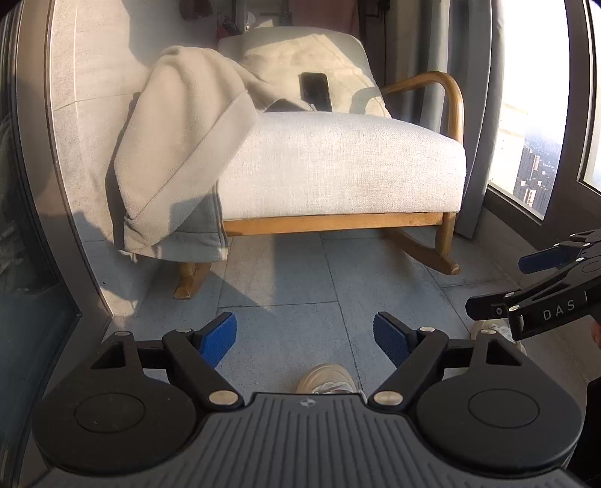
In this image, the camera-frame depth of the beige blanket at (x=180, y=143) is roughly 15.9 inches.
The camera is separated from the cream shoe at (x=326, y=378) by 17.0 inches.
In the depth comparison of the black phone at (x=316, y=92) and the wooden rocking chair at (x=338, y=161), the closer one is the wooden rocking chair.
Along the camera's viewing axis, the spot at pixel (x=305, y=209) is 19.5 inches out.
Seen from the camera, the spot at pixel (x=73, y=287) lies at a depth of 17.6 inches.
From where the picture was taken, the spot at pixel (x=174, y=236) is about 18.8 inches away.
